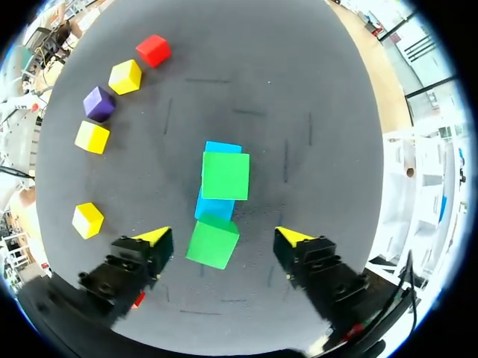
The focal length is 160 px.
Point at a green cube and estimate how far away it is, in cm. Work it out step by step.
Pixel: (225, 169)
Edge pixels: (203, 175), (248, 177)
Size in the image = √((248 - 203)² + (177 - 175)²) = 45 px
Real size ≈ 2.9 cm
Depth = focal length × real size / size in the image = 160 × 2.9 / 45 = 10.3 cm
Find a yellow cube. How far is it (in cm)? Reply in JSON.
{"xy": [125, 77], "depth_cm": 12.1}
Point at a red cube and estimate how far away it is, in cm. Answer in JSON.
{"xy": [153, 50], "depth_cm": 12.5}
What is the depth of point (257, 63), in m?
0.160
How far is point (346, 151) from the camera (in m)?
0.167
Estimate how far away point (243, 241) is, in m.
0.158
